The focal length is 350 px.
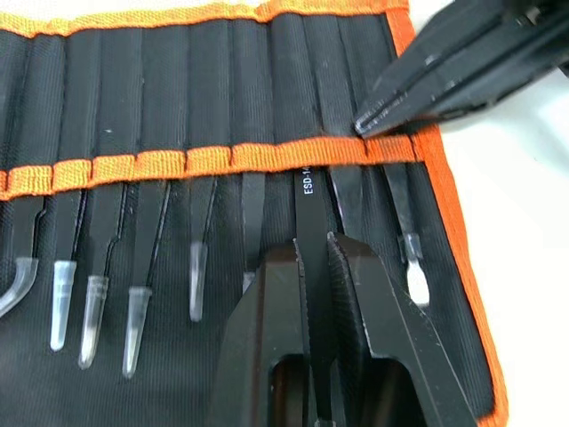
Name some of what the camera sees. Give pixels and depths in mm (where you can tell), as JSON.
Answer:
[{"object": "orange band", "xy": [165, 164]}, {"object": "black tweezer", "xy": [308, 188], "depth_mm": 118}]

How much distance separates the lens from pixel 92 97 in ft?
0.417

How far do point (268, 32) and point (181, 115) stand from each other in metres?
0.050

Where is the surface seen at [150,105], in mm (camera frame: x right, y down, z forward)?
(-48, -39, 127)

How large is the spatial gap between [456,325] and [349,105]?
81mm

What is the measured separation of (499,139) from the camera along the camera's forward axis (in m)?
0.122

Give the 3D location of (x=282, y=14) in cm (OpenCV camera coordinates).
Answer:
(0.0, -7.9, 13.9)

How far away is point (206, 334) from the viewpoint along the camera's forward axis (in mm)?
104

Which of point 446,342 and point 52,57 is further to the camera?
point 52,57

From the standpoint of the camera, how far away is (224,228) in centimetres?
11.3

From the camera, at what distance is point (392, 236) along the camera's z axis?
0.376 feet

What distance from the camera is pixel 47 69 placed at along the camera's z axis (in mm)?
132

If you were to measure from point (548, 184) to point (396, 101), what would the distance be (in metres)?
0.060

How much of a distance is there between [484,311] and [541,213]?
0.040 meters

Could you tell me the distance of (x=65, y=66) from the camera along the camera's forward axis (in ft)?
0.436

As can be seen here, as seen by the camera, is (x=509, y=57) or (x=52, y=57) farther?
(x=52, y=57)

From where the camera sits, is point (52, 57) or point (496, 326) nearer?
point (496, 326)

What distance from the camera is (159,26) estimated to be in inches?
5.42
